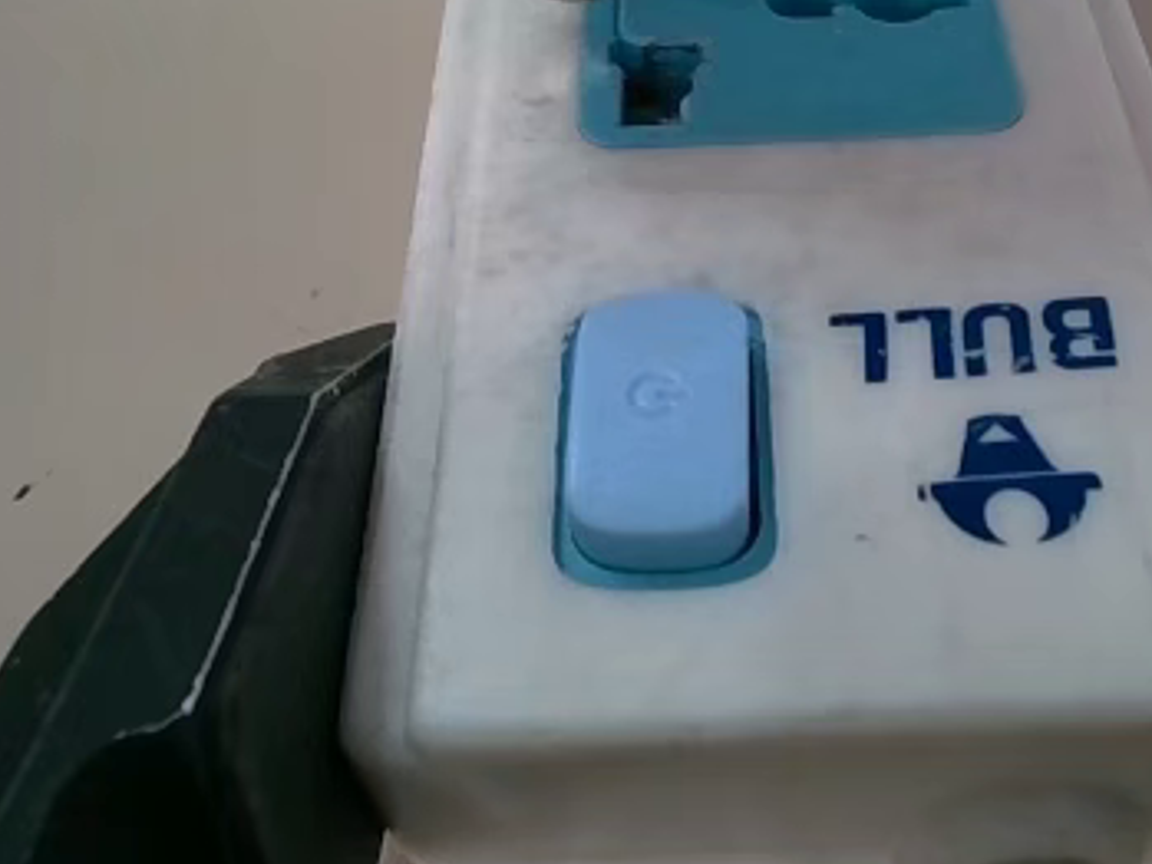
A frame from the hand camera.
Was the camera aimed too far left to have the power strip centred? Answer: Yes.
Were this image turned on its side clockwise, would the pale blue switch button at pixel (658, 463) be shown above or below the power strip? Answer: Above.
